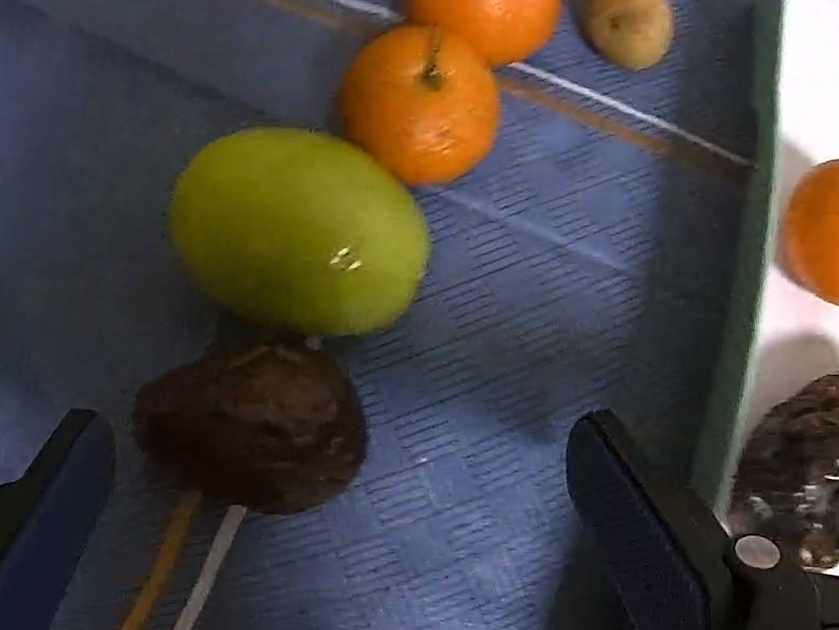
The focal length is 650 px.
- To move the small tan fruit @ (x=631, y=18) onto the spot where the dark wrinkled fruit @ (x=264, y=426) is, which way and how far in camera left/right, up/down and forward/back?
[A] left by 8.8cm, up by 8.9cm, back by 4.1cm
[B] right by 8.8cm, down by 8.9cm, back by 4.1cm
[C] right by 8.8cm, up by 8.9cm, back by 4.1cm
[D] left by 8.8cm, down by 8.9cm, back by 4.1cm
- D
- If the gripper fingers can only open to 7cm, is the dark wrinkled fruit @ (x=264, y=426) too wide to fit between them?
[A] No
[B] Yes
- A
